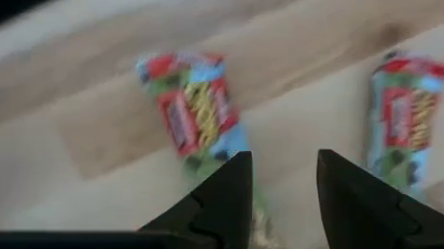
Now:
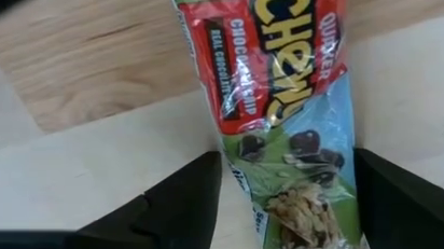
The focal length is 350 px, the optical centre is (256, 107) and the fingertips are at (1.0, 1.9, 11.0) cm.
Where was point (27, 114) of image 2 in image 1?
[76, 167]
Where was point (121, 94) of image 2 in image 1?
[130, 150]
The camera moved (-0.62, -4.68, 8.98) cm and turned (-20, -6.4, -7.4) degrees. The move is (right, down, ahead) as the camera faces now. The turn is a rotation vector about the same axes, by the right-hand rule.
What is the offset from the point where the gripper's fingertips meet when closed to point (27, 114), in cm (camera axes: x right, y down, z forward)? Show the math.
Same point in image 1: (76, 167)
Lens distortion: small
With the camera's turn undone = (76, 167) rotated by (20, 6.4, 7.4) degrees = (123, 23)
Shift in x = 123 - 27 = 96 px
Pixels from centre = 123 - 256 = -133 px
Depth = (focal length × move right - pixels from centre × move ahead) / shift = (350 × (-0.62) - (-133) × 8.98) / 96 = (-217 - (-1194.34)) / 96 = 977.34 / 96 = 10.2 cm
Right of the camera = (x - centre x) × depth / focal length = (27 - 256) × 10.2 / 350 = -6.7 cm
Down from the camera = (y - centre y) × depth / focal length = (114 - 107) × 10.2 / 350 = 0.2 cm
From the fingertips = (right, down, depth) - fingertips = (-6.7, 0.2, 10.2) - (1.0, 1.9, 11.0) = (-7.7, -1.7, -0.8) cm
Between the fingers? no
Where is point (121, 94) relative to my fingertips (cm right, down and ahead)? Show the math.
Same point in image 1: (130, 150)
Lens distortion: small
With the camera's turn undone = (130, 150) rotated by (20, 6.4, 7.4) degrees = (174, 13)
Shift in y = 13 - 94 = -81 px
Pixels from centre = 13 - 107 = -94 px
Depth = (focal length × move down - pixels from centre × move ahead) / shift = (350 × (-4.68) - (-94) × 8.98) / (-81) = (-1638 - (-844.12)) / (-81) = -793.88 / (-81) = 9.8 cm
Right of the camera = (x - centre x) × depth / focal length = (121 - 256) × 9.8 / 350 = -3.8 cm
Down from the camera = (y - centre y) × depth / focal length = (94 - 107) × 9.8 / 350 = -0.4 cm
From the fingertips = (right, down, depth) - fingertips = (-3.8, -0.4, 9.8) - (1.0, 1.9, 11.0) = (-4.8, -2.3, -1.2) cm
Between the fingers? no
